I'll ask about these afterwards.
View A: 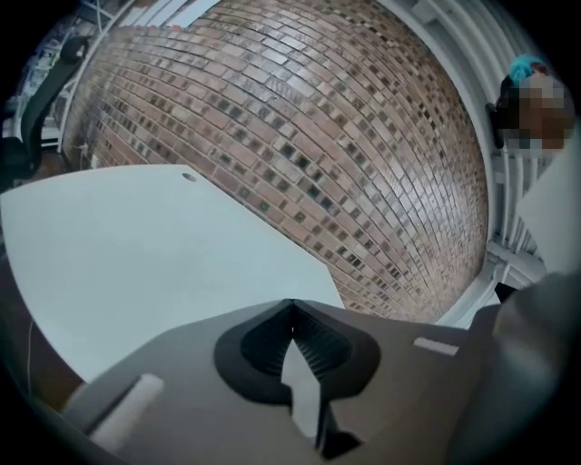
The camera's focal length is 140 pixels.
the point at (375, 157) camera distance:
0.482 meters
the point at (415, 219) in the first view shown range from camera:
0.602 meters
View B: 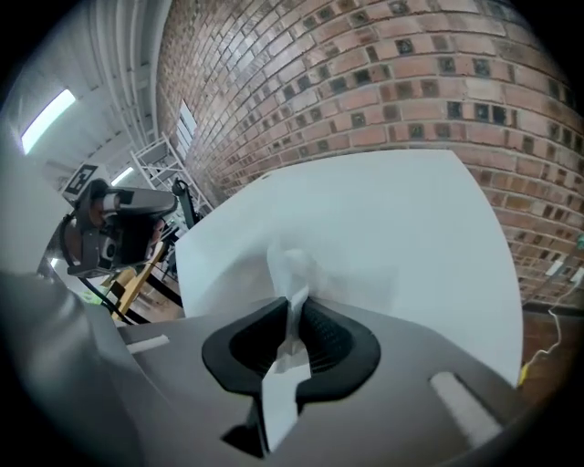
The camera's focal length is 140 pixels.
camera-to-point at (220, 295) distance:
0.172 meters
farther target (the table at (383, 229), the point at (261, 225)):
the point at (261, 225)
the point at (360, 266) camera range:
0.130 meters
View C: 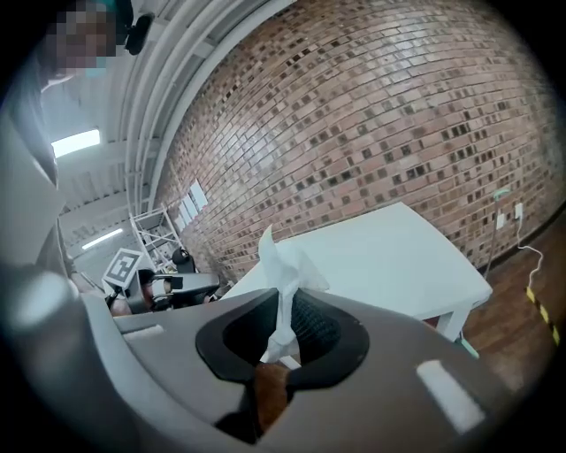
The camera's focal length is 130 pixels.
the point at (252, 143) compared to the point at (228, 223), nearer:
the point at (252, 143)
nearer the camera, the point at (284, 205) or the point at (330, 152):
the point at (330, 152)
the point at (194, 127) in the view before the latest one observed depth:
0.847 meters
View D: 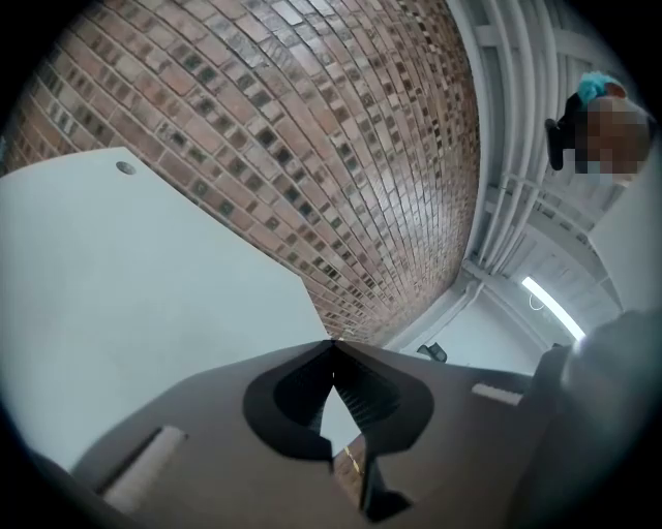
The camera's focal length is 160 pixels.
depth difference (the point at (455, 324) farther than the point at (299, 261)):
1.626 meters
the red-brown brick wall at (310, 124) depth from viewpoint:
0.368 meters
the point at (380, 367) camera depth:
0.067 meters
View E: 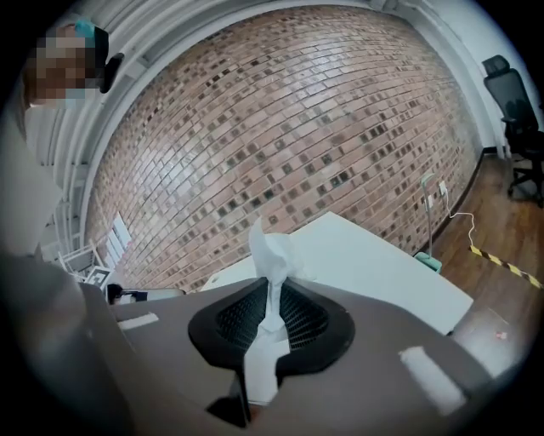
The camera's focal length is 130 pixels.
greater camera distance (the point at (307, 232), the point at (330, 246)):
the point at (307, 232)
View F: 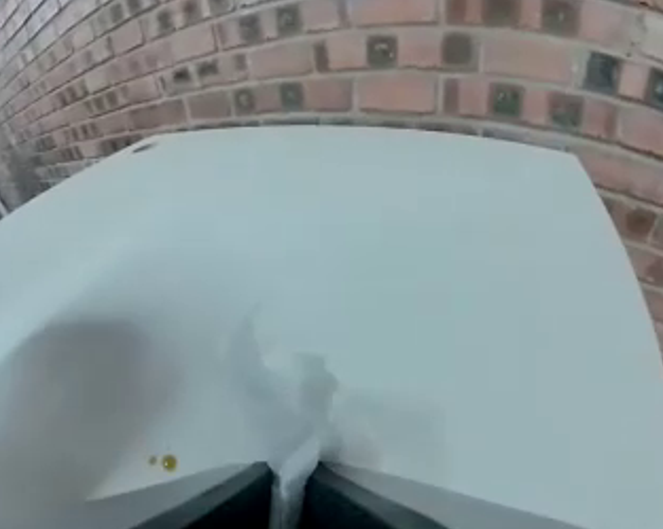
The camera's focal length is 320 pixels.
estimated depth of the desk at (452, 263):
0.203 meters
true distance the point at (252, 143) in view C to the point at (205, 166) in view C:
0.574 meters
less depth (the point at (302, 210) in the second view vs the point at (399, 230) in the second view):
the point at (399, 230) in the second view
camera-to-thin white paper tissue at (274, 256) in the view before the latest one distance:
0.108 meters
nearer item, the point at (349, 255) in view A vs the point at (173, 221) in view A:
the point at (173, 221) in view A
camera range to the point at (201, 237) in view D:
0.302 meters
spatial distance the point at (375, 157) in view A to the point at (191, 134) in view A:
0.766 meters
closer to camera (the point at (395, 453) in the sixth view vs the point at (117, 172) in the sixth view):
the point at (395, 453) in the sixth view
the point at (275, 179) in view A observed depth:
0.508 meters
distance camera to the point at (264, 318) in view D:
0.314 meters
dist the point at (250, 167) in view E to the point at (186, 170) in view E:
0.366 meters
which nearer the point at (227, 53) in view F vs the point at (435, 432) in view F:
the point at (435, 432) in view F
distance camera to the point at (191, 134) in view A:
0.411 meters
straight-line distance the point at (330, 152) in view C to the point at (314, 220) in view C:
0.390 meters
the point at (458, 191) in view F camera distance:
0.282 meters
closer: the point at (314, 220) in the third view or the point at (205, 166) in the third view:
the point at (314, 220) in the third view
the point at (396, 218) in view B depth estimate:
0.151 meters
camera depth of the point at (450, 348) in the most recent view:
0.152 meters
